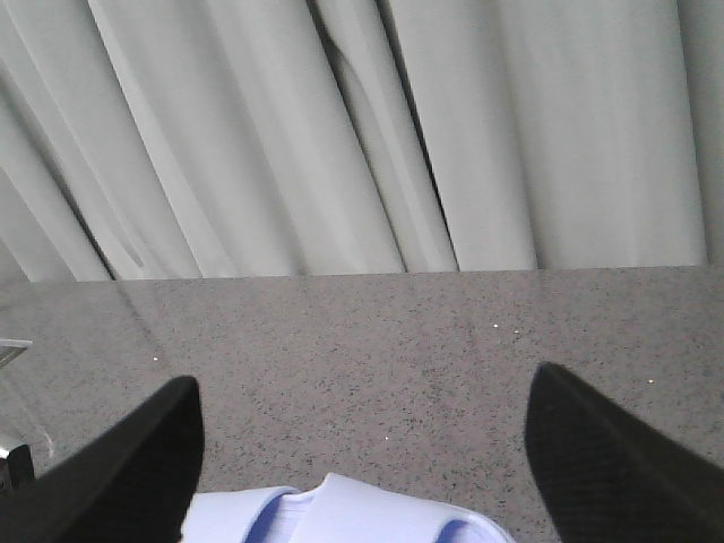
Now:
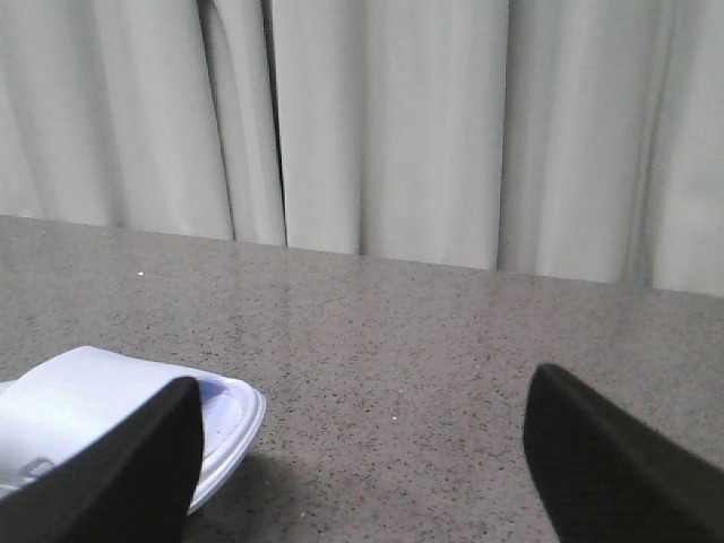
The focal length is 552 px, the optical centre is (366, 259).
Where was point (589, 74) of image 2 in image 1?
out of view
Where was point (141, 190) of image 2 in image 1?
[313, 238]
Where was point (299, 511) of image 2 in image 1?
out of view
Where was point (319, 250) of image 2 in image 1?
[494, 270]
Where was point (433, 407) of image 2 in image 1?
hidden
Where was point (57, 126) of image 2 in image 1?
[231, 198]
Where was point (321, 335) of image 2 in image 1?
[520, 385]
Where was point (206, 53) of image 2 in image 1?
[344, 102]
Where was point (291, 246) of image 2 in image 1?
[463, 270]
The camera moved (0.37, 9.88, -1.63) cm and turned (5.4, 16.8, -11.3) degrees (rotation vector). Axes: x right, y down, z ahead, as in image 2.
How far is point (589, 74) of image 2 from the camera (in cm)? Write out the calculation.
Match in image 1: out of view, so can't triangulate
Depth by eye ≈ 54.8 cm
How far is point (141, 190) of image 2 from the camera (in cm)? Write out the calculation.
Match in image 1: (313, 238)
Lens distortion: small
Corrected for the turn = (313, 238) rotated by (-5.4, -16.8, 11.3) degrees = (141, 263)
Disparity in y = 263 - 190 = 73 px
Pixels from centre = 263 - 259 = 4 px
Depth = (focal length * move down - pixels from centre * move ahead) / disparity = (552 * 9.88 - 4 * (-1.63)) / 73 = (5453.76 - (-6.52)) / 73 = 5460.28 / 73 = 74.8 cm
